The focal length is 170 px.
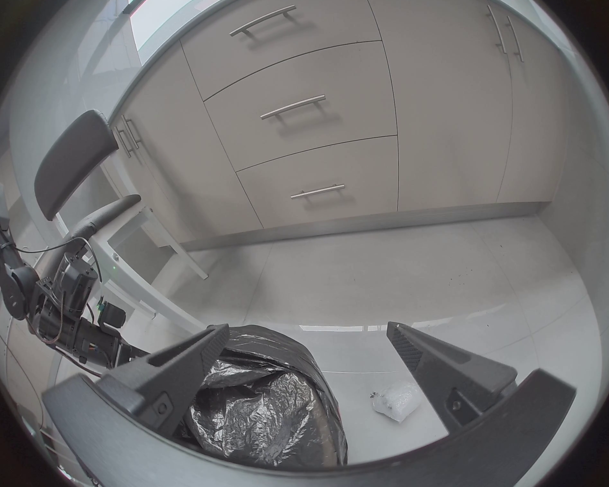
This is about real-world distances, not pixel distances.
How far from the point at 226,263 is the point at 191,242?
1.114 feet

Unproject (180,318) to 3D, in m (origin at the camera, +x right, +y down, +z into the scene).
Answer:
(-0.270, 0.163, 0.292)

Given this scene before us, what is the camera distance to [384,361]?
29.3 centimetres

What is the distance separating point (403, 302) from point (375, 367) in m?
0.176

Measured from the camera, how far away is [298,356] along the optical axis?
0.144m

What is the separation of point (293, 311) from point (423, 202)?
0.496 meters

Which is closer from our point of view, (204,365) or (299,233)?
(204,365)

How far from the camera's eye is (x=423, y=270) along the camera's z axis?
0.420 meters

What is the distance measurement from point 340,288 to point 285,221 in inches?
11.19

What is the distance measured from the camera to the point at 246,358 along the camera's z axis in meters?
0.128

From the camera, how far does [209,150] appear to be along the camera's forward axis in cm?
41.3

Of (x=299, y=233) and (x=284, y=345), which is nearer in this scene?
(x=284, y=345)

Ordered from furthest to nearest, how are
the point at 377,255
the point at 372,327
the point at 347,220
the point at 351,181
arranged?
the point at 347,220 > the point at 377,255 > the point at 351,181 > the point at 372,327

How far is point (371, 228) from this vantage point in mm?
600

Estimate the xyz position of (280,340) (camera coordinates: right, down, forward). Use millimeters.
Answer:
(-27, 108, 170)

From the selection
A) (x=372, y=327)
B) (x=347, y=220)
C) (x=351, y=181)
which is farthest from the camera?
(x=347, y=220)

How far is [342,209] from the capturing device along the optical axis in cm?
49.8

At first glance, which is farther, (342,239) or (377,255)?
(342,239)

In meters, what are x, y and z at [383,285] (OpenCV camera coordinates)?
(0.219, 0.117, 0.429)

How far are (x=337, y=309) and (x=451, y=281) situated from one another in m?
0.333

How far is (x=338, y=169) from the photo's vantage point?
415 millimetres

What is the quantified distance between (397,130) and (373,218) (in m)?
0.307

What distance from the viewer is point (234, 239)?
0.768 m
